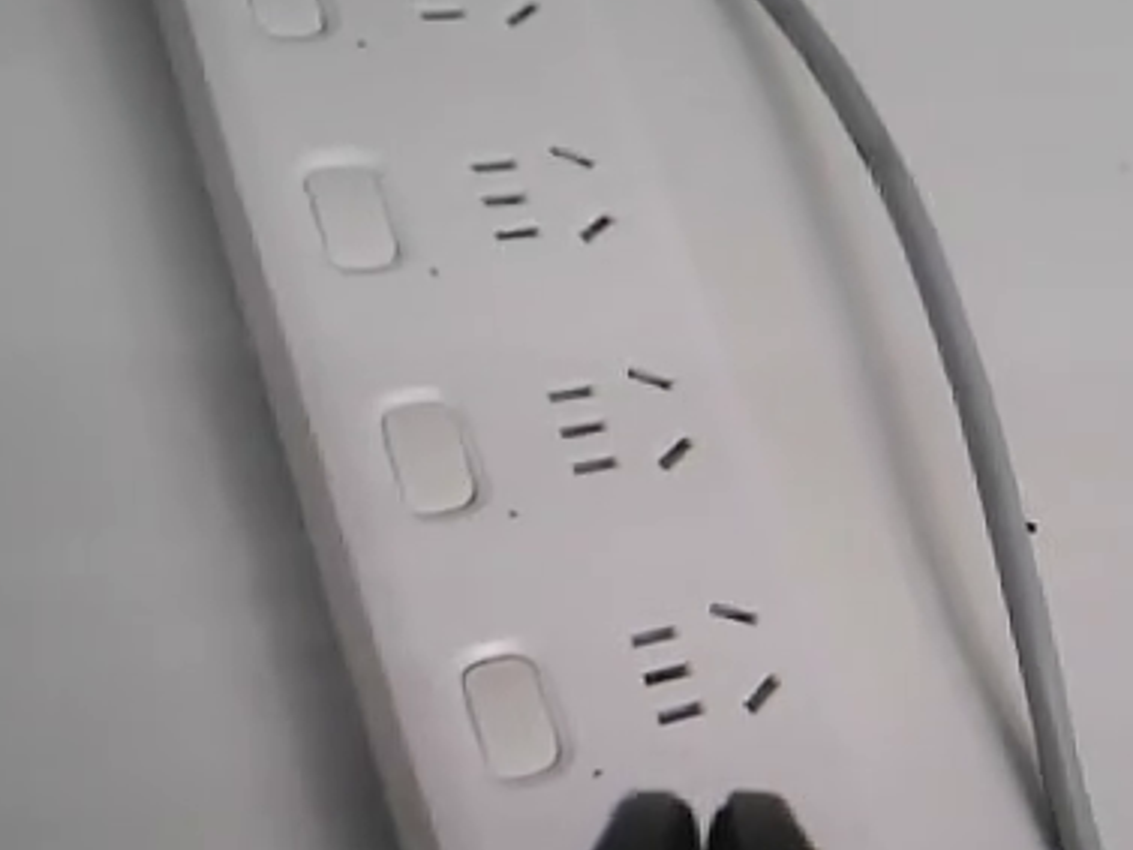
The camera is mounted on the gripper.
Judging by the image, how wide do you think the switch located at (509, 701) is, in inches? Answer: 0.4
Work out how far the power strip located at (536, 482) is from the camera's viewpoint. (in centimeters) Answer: 22.8
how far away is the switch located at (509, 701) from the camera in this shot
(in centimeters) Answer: 21.6
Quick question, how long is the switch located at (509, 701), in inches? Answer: 0.7
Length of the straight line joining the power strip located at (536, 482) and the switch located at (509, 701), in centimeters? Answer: 3.5
